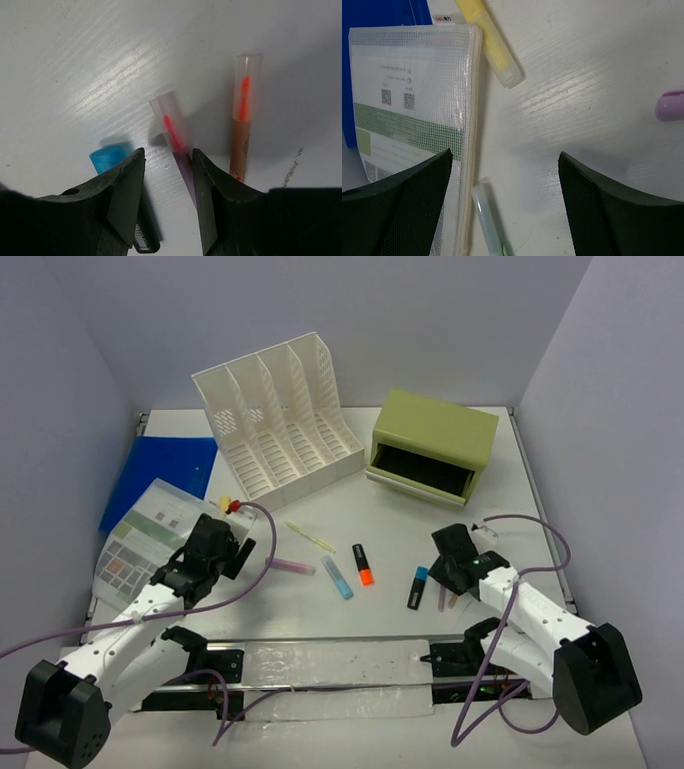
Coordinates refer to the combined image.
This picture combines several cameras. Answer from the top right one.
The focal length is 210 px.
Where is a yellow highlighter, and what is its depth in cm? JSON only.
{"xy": [494, 48], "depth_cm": 20.3}
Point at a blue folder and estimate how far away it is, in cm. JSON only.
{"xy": [385, 10], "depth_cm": 26.9}
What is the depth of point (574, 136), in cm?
19.2
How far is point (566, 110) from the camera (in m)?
0.192
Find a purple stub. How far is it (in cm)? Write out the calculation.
Position in the image: (669, 104)
Edge pixels: (669, 91), (669, 121)
Size in the image = 121 - 91 = 30 px
True size: about 2.2 cm
Distance = focal length * true size / size in the image = 210 * 2.2 / 30 = 15.4 cm
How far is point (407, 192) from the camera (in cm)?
8.8
